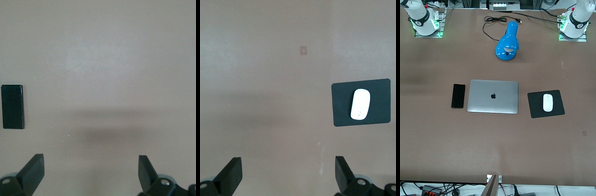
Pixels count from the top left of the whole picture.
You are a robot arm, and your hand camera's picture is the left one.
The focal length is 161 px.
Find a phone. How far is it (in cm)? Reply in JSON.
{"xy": [12, 106], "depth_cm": 56.0}
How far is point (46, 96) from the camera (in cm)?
56.3
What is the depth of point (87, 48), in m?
0.542
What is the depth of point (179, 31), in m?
0.533
